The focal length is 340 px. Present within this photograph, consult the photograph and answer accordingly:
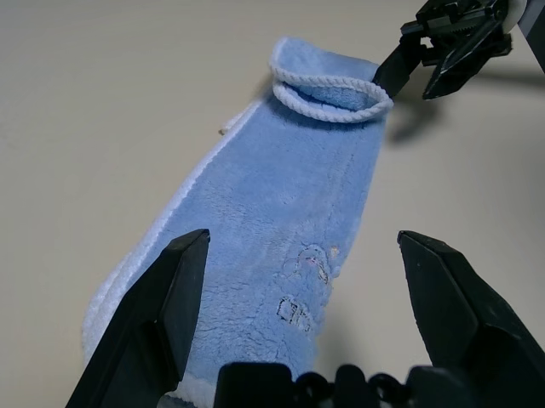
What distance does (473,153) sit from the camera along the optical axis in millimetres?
278

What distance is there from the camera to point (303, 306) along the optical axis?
16.8cm

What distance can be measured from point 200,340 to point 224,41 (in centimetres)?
34.6

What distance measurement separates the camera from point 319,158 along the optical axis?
241mm

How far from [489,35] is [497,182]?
115 mm

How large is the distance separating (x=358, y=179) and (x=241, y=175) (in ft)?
0.265

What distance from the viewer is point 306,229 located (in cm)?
19.6

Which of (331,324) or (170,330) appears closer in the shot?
(170,330)

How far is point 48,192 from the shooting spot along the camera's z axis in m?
0.213

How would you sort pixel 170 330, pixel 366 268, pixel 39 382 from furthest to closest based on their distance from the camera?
pixel 366 268 → pixel 39 382 → pixel 170 330

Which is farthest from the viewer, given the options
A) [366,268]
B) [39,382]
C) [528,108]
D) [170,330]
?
[528,108]

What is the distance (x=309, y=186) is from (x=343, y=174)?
0.096 feet

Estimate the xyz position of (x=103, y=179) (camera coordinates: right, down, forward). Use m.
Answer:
(-0.113, -0.017, 0.223)

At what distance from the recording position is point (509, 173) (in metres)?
0.263

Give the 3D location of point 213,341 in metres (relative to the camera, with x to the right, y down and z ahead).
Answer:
(-0.027, 0.060, 0.149)

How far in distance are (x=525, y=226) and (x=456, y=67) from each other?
12.9 centimetres

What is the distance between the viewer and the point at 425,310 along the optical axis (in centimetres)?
9.5

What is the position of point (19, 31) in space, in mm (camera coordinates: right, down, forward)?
(-284, -197, 375)

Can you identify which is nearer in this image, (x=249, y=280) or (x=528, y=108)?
(x=249, y=280)

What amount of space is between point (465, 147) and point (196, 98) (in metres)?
0.235

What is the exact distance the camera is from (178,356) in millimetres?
82

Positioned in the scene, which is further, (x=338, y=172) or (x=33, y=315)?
(x=338, y=172)

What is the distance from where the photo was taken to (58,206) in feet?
0.675
